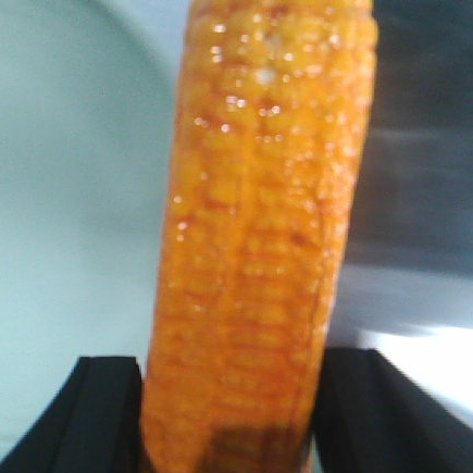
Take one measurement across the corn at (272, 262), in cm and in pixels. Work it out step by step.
Actual span ≈ 3.2 cm
Opposite edges: (162, 250), (338, 270)
Span in the image = √((338 - 162)² + (270 - 250)²) = 177 px
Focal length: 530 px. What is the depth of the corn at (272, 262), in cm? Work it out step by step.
Depth = focal length · actual span / span in the image = 530 · 3.2 / 177 = 9.6 cm
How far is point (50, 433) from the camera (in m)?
0.086
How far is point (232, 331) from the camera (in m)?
0.093
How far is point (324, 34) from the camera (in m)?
0.088
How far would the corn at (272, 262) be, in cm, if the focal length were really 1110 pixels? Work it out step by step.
Depth = focal length · actual span / span in the image = 1110 · 3.2 / 177 = 20.1 cm
